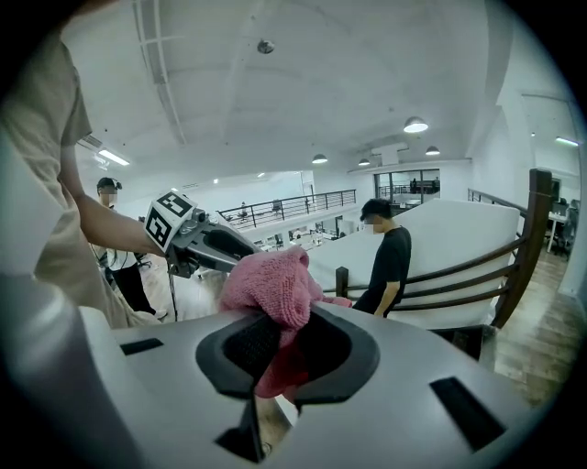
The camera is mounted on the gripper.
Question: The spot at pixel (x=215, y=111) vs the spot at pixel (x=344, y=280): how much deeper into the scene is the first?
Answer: Roughly 0.49 metres.

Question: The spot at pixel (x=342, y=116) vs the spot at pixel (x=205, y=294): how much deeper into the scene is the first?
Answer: Roughly 1.89 metres.

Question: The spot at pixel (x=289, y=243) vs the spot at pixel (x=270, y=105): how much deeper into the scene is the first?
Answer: Roughly 3.40 metres.

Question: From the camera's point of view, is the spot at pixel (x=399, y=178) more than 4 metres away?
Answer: Yes

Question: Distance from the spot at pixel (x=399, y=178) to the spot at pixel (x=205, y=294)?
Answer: Best guess: 9.14 metres.

